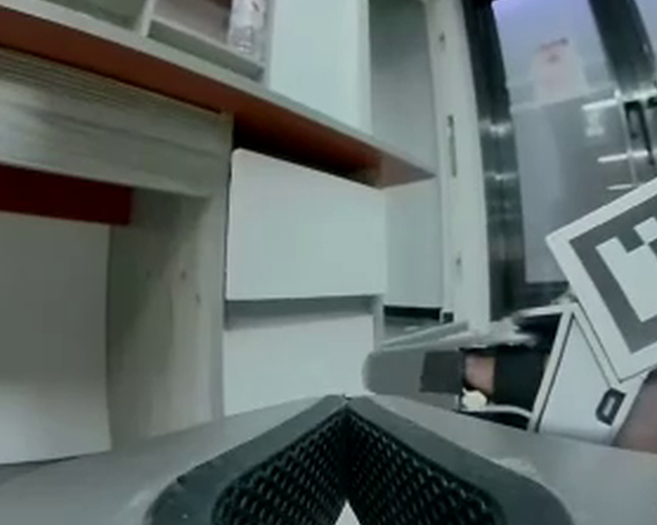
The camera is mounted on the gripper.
Question: How far away does point (421,235) sit from the point where this was shot? Reply in plain English.
Answer: From the lens, point (421,235) is about 205 centimetres away.

Question: Which sits in front relative to the camera, point (433,263) or point (209,126)? Reply in plain English.
Answer: For point (433,263) versus point (209,126), closer to the camera is point (209,126).

Question: Is the separation between point (504,303) and the camera under 370 centimetres? Return a boolean.
Answer: True

Question: quick q: point (511,22) under 70 centimetres from the cam? Return a boolean.
Answer: False

Question: Distance of point (540,10) from camera < 330 centimetres? Return a boolean.
Answer: True

Question: Estimate the real-world distance between point (506,39) and point (504,303). Reply in plain English.
Answer: The direct distance between point (506,39) and point (504,303) works out to 165 centimetres.

